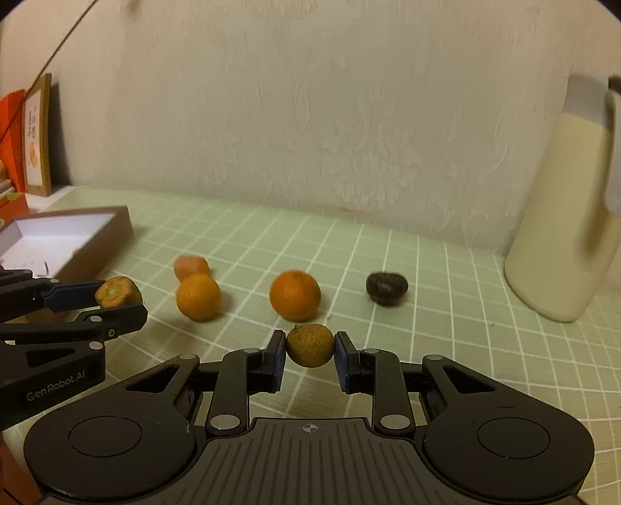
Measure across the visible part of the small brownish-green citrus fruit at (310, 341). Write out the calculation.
Physical size ≈ 2.1 cm
Endpoints: (310, 323), (310, 368)
Size in the image = 368 - 323 = 45 px
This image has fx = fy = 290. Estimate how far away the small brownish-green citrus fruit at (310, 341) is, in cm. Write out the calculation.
Depth = focal length × physical size / size in the image = 290 × 2.1 / 45 = 13.5 cm
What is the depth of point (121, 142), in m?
0.47
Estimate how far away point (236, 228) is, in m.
0.37
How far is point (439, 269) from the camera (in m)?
0.32
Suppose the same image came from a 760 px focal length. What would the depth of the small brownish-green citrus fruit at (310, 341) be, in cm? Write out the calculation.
Depth = focal length × physical size / size in the image = 760 × 2.1 / 45 = 35.5 cm
